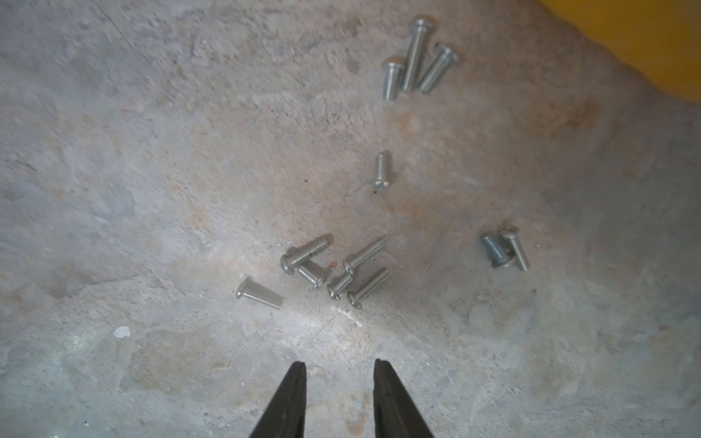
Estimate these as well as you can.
From the camera, how far is the screw at x=380, y=277?
a. 12.1 cm b. 25.5 cm
a.
Estimate the vertical offset, in the gripper frame, from the end-effector axis to the screw at x=380, y=277.
Up 1.5 cm.
Please say if the screw at x=380, y=277 is on the left or right of the tool.
a. left b. right
b.
